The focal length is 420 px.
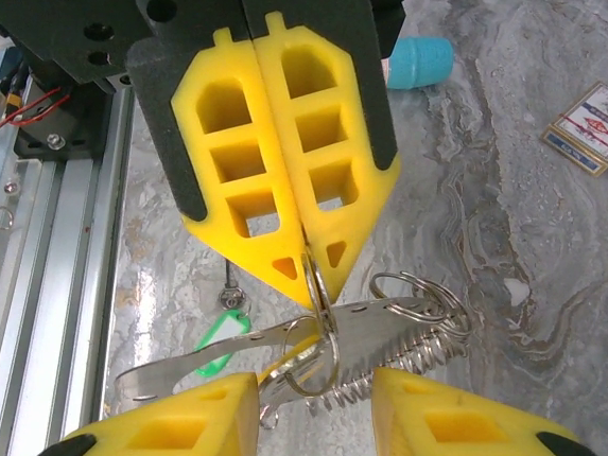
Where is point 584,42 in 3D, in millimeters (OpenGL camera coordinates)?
(302, 200, -438)

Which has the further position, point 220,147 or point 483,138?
point 483,138

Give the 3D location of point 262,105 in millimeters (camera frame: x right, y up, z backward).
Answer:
(-9, 26, -88)

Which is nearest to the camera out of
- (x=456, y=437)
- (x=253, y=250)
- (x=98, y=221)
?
(x=456, y=437)

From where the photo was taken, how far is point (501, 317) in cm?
29.1

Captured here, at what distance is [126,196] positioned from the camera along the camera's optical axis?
1.093ft

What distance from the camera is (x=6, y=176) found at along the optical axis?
0.339m

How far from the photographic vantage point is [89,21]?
0.307 ft

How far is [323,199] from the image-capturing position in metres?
0.109

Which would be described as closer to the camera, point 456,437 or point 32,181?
point 456,437

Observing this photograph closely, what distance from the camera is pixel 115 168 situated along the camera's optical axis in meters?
0.348

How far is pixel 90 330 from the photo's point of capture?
28.3cm

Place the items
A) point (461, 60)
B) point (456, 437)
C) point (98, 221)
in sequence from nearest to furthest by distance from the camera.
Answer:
point (456, 437) < point (98, 221) < point (461, 60)

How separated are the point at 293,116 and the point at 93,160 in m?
0.319

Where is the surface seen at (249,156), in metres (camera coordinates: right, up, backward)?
(-0.012, 0.016, -0.095)

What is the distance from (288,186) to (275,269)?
0.019 metres

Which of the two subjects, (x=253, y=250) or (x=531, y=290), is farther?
(x=531, y=290)

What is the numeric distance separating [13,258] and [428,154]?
0.338 meters

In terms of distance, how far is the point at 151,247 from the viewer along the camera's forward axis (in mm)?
312

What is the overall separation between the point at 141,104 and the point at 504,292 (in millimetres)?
290

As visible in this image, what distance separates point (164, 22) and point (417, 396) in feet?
0.296

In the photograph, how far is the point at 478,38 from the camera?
1.433 feet
